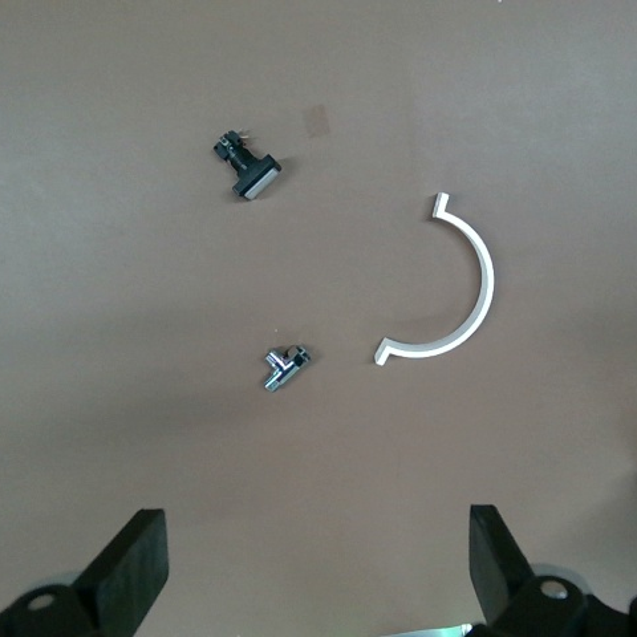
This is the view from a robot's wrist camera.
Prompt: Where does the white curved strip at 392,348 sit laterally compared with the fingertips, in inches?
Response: 2.1 in right

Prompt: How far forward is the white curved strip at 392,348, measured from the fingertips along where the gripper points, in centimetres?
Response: about 40.6 cm

